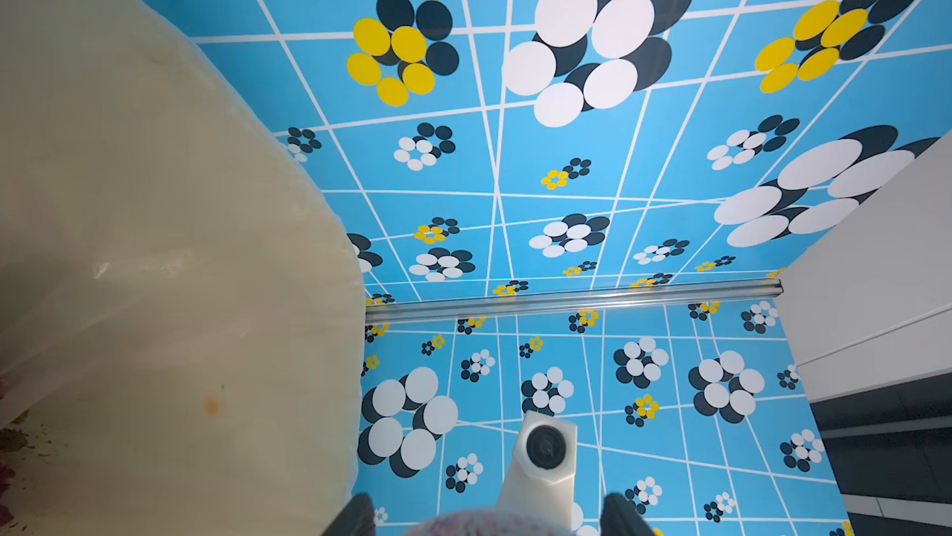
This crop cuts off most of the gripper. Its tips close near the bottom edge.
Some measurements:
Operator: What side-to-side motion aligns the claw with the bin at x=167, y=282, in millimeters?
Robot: From here, 185 millimeters to the left.
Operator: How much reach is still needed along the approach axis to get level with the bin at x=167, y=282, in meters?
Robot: Approximately 0.135 meters.
